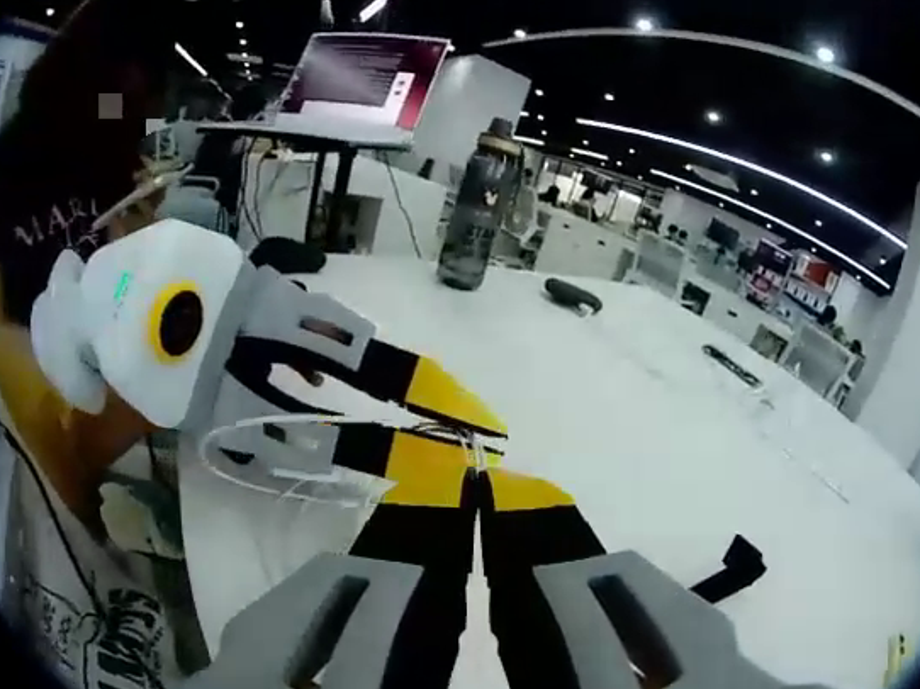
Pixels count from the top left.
- The bottle width? (Unit: inches) Leave out the unit.
= 2.6
- Looking at this photo, what's the depth of the bottle? (Unit: inches) Leave out the unit.
= 17.9
